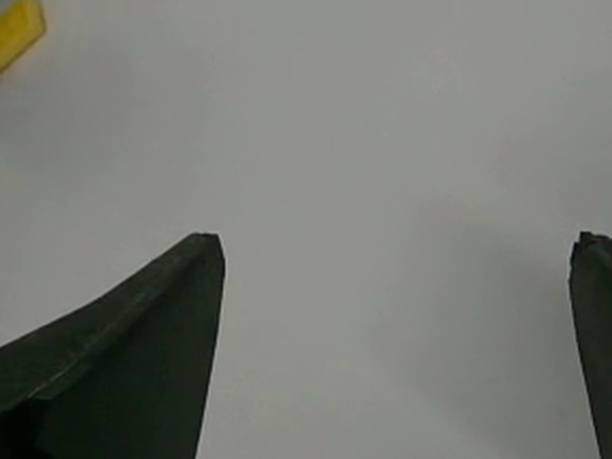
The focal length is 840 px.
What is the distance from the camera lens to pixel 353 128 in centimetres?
39.9

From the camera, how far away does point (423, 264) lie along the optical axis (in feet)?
1.195

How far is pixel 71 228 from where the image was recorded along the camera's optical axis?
0.515 m

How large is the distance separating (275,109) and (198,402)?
30.7 centimetres

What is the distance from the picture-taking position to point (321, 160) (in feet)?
1.339

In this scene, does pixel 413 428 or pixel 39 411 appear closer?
pixel 39 411

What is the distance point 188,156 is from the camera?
18.31 inches

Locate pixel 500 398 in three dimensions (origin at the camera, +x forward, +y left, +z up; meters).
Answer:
(0.334, -0.077, -0.067)

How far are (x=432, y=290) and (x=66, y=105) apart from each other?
29.1 cm

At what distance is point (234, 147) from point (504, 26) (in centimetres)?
15.9

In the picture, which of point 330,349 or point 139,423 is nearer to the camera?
point 139,423

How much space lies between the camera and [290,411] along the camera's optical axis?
396 millimetres

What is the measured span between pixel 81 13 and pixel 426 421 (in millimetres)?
352

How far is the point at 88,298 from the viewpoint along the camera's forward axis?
0.494m

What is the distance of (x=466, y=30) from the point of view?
36.9cm

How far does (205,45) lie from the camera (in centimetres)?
47.2

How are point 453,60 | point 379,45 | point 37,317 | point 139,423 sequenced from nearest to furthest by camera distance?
point 139,423
point 453,60
point 379,45
point 37,317

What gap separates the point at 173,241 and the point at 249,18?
12.7 cm

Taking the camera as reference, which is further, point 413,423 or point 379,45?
point 379,45

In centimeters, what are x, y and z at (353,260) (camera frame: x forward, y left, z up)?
(38.7, -2.2, -1.4)

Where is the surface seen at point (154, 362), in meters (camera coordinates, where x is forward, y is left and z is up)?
(0.113, 0.019, -0.017)

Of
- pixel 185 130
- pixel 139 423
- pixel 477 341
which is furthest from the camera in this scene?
pixel 185 130

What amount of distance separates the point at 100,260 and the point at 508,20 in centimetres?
26.8
